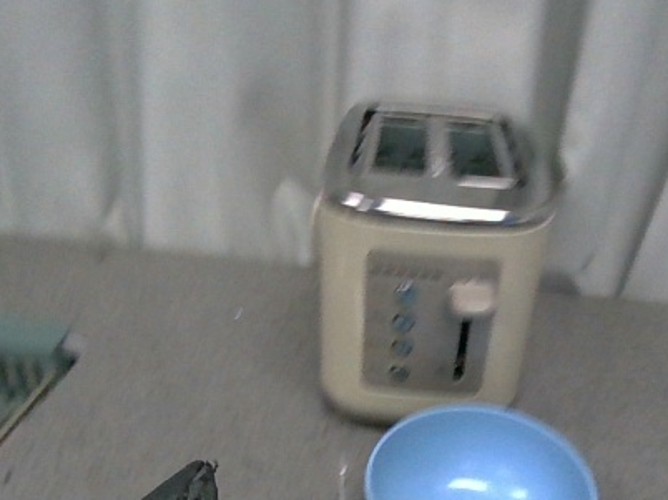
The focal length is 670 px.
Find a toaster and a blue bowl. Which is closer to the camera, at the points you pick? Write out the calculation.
Toaster: at (432, 211), depth: about 39.5 cm
Blue bowl: at (481, 499), depth: about 44.7 cm
Comparison: 39.5 < 44.7
Closer to the camera: toaster
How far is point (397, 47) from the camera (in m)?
0.585
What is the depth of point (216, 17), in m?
0.573
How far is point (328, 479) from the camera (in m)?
0.458
